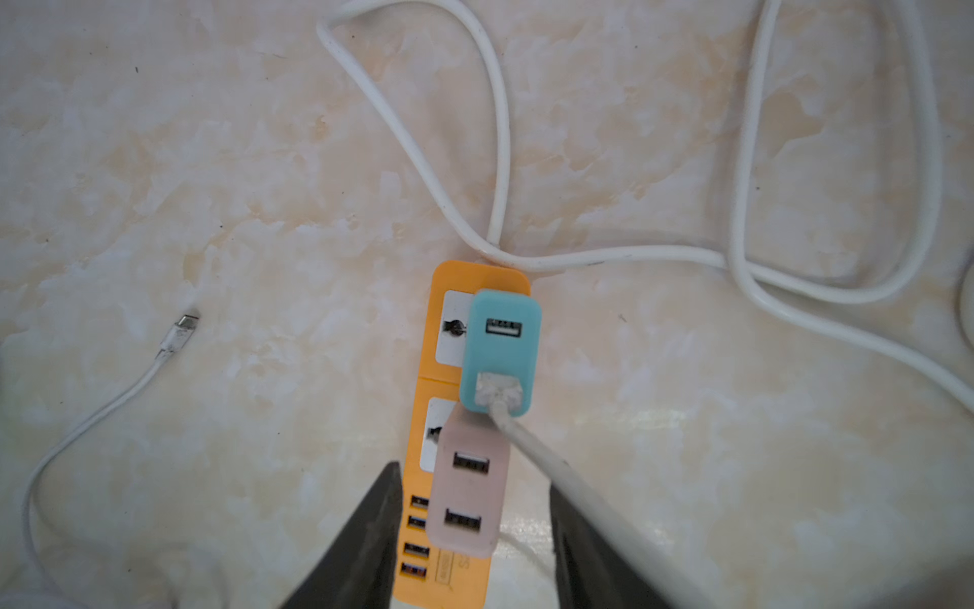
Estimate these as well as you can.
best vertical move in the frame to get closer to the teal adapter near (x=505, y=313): up
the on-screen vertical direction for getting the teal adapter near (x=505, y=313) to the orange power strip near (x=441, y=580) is down
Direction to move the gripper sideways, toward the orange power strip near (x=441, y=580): left.
